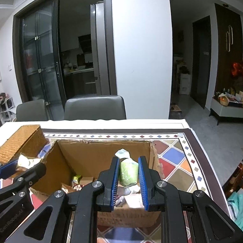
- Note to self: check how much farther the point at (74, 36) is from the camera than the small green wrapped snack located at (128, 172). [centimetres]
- 268.9 centimeters.
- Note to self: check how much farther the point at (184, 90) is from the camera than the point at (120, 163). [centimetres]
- 297.8 centimeters.
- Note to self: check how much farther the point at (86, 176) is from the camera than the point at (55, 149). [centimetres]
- 6.8 centimeters.
